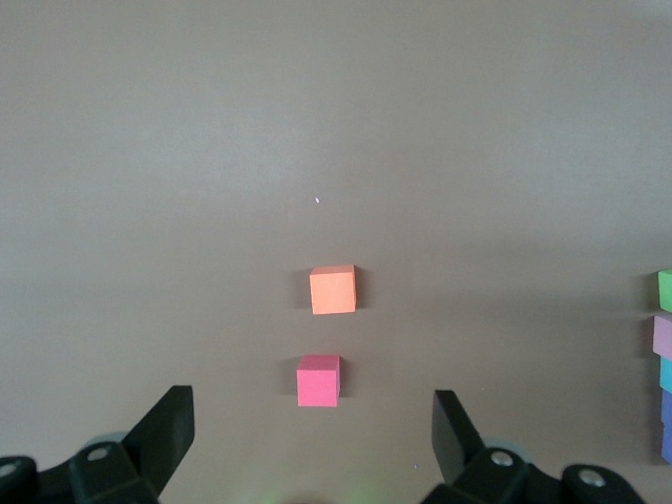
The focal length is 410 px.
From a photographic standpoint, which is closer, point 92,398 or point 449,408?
point 449,408

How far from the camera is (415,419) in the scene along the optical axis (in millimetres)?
680

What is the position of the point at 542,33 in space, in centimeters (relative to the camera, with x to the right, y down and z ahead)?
(28.8, -31.7, 57.2)

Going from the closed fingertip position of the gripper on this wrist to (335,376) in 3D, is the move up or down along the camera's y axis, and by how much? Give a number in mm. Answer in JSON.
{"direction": "down", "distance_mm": 120}

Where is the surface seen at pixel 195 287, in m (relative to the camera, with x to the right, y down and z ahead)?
(-0.236, 0.050, 0.669)

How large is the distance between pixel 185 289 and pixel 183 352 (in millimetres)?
111

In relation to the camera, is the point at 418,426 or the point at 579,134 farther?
the point at 418,426

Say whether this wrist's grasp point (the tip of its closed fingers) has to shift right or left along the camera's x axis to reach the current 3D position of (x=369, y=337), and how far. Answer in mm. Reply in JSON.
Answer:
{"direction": "right", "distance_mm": 59}

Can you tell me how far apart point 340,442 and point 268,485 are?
0.159m

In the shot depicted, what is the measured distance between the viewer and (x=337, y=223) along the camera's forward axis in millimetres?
636

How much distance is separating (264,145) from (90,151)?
0.282m

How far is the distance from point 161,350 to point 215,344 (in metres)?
0.098

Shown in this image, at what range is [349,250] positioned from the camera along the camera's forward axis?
2.105 ft

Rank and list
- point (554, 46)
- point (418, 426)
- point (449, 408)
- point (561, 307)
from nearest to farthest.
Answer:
point (449, 408)
point (554, 46)
point (561, 307)
point (418, 426)

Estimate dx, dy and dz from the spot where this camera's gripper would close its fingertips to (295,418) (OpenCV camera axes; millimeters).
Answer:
(-65, 215, 531)

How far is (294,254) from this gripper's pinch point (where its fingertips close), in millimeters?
492

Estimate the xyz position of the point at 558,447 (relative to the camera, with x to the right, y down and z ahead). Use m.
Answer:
(0.364, 0.318, 0.670)

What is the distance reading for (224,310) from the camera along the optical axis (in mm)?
672

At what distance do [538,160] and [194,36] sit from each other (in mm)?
544

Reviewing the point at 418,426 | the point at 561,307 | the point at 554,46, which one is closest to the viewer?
the point at 554,46

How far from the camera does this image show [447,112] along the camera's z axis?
59.7 centimetres

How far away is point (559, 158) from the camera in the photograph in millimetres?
597

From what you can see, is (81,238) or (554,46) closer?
(554,46)

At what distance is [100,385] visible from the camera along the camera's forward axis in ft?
2.332

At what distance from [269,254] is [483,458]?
0.567m

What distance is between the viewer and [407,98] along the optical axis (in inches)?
23.54

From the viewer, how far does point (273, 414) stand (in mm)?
697
